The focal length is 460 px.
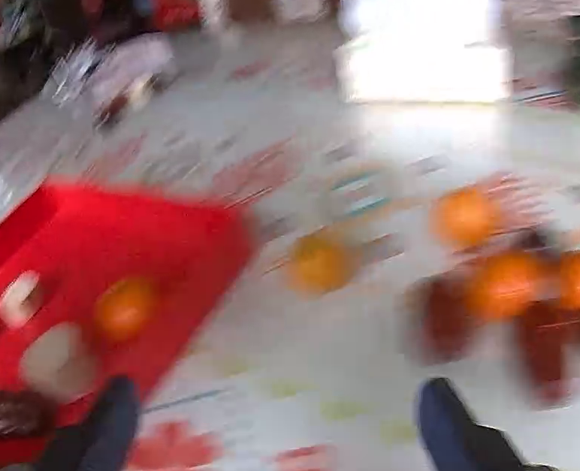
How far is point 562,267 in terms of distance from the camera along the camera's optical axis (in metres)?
0.19

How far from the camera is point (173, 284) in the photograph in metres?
0.28

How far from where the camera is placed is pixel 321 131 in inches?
15.13

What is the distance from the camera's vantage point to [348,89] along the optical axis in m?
0.44

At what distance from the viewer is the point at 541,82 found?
1.242ft

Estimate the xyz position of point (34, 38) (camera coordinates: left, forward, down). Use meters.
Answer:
(2.099, 3.159, -1.668)

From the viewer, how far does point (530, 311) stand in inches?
6.90

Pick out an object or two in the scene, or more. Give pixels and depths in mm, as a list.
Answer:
- tray [164, 211]: 302 mm

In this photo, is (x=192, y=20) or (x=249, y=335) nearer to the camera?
(x=249, y=335)

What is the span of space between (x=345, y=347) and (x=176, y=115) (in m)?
0.37

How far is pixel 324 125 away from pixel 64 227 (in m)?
0.24

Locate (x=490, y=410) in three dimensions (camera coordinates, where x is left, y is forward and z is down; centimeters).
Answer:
(-8.6, 17.3, 7.3)

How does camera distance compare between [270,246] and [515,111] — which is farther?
[515,111]

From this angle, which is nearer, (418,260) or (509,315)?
(509,315)

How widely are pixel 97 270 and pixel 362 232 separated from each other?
0.18m

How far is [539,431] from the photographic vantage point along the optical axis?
0.520 ft

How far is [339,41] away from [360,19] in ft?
0.63

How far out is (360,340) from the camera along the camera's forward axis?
218 mm
